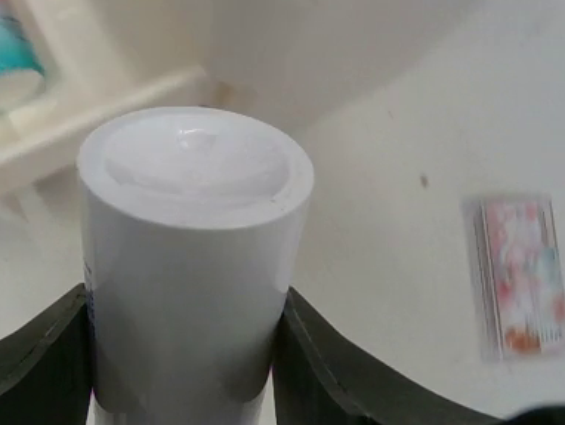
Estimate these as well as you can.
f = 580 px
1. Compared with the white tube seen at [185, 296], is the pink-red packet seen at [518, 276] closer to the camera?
no
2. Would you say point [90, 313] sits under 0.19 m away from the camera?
yes
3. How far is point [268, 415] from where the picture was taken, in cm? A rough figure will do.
I'd estimate 38 cm.
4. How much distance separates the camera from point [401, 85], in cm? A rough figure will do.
44 cm, roughly.
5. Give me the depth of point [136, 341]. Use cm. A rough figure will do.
About 11 cm.
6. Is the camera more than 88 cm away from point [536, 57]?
no
